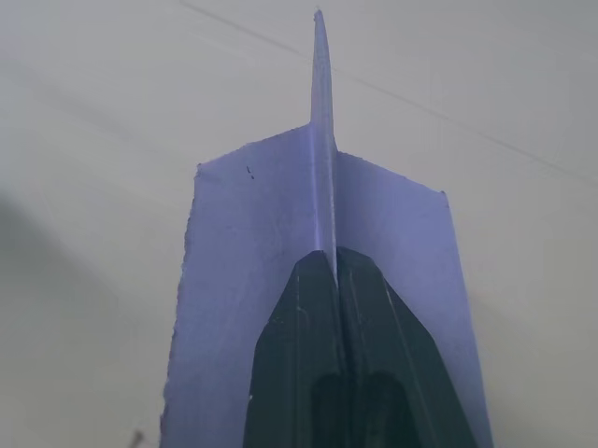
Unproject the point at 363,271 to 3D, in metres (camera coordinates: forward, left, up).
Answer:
(0.077, -0.013, -0.010)

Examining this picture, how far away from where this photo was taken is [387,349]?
0.200 feet

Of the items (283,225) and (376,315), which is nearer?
(376,315)

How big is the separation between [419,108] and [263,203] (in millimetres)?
167

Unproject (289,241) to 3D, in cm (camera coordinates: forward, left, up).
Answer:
(10.7, 0.3, -0.6)

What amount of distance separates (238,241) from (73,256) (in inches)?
3.59

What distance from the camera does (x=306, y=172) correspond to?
0.121 m

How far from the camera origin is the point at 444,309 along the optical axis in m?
0.117

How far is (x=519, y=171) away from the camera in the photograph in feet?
0.688

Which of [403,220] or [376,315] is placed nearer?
[376,315]

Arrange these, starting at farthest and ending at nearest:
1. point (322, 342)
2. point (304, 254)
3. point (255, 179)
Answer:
point (255, 179), point (304, 254), point (322, 342)

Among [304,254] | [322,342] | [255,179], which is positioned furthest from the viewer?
[255,179]

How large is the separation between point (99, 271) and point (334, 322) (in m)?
0.123

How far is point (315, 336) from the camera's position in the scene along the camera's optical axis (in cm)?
6.3

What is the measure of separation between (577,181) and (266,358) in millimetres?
229

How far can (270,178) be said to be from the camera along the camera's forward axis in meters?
0.129

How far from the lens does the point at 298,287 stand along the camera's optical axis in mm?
73

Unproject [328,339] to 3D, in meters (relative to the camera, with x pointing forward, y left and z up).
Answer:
(0.063, -0.005, -0.020)

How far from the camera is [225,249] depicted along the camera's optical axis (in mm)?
119

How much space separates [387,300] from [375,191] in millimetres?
63

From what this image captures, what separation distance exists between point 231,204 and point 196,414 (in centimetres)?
6.7

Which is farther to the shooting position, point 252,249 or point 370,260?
point 252,249

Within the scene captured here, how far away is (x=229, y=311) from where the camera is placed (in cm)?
10.3
